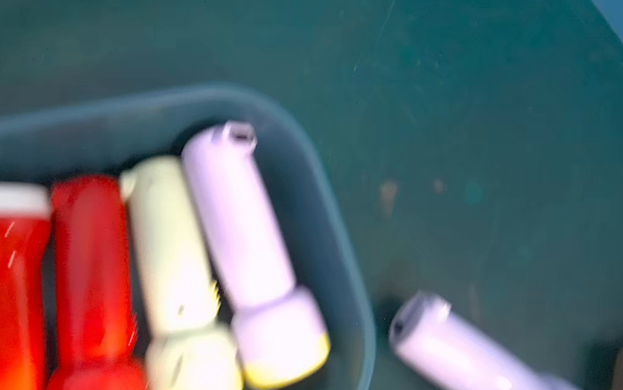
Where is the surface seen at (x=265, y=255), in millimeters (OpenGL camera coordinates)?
(-24, -28, -199)

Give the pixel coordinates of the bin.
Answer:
(30, 121)

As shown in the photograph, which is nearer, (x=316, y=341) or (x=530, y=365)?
(x=316, y=341)

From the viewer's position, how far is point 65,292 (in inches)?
6.69

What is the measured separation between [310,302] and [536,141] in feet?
0.799

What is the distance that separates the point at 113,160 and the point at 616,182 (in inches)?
15.02

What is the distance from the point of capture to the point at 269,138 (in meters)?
0.210

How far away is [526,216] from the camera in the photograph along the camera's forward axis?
334 millimetres

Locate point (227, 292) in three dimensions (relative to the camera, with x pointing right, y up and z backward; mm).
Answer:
(-45, -47, -207)

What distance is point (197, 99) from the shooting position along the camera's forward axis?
7.62 inches

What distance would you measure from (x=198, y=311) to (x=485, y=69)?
0.289 meters

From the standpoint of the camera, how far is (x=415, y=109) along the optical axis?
12.54 inches

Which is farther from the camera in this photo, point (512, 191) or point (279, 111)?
point (512, 191)

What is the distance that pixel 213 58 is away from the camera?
264 millimetres

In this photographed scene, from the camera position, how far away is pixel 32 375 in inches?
6.23

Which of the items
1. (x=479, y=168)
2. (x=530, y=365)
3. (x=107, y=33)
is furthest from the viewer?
(x=479, y=168)

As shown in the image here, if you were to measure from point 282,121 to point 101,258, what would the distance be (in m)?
0.108

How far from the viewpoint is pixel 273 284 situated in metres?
0.197
